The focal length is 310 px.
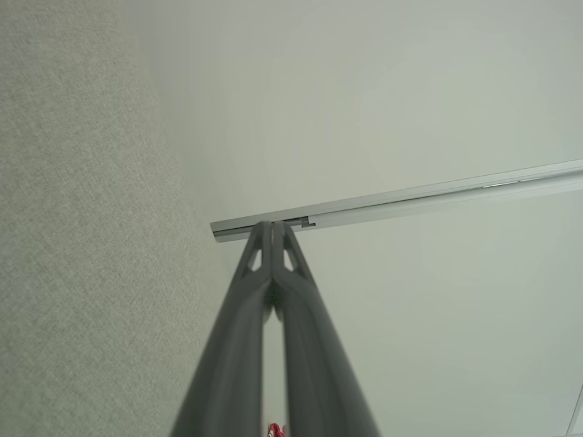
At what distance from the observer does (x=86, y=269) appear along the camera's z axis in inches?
7.55

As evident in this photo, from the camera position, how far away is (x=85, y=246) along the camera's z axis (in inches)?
7.61

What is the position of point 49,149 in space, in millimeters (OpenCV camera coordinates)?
(-149, -43, 177)

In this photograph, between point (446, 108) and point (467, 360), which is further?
point (467, 360)

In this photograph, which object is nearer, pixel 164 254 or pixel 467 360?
pixel 164 254

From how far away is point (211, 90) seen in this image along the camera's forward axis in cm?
63.2

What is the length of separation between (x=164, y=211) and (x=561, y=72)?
77.6 cm

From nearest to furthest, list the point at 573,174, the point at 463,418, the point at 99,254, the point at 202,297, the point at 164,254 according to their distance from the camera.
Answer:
the point at 99,254, the point at 164,254, the point at 202,297, the point at 573,174, the point at 463,418

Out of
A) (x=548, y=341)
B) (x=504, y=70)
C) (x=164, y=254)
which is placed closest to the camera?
(x=164, y=254)

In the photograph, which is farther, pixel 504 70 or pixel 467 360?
pixel 467 360

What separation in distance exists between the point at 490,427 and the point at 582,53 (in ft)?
3.80

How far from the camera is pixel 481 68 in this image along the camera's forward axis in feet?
1.95

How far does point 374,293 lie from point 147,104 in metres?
0.73

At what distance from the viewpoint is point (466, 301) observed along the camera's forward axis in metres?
0.84

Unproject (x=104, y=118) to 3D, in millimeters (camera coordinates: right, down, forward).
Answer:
(-148, -79, 231)

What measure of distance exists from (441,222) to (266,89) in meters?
0.51

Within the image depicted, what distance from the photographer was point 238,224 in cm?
76.2

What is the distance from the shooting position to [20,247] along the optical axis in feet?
0.49

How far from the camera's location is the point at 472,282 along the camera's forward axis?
81.2cm

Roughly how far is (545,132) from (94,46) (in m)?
0.81

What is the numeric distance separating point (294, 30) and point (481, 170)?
1.642ft

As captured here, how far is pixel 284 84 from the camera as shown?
622mm

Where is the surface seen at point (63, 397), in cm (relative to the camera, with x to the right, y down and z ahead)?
(-12.7, 10.0, 16.3)
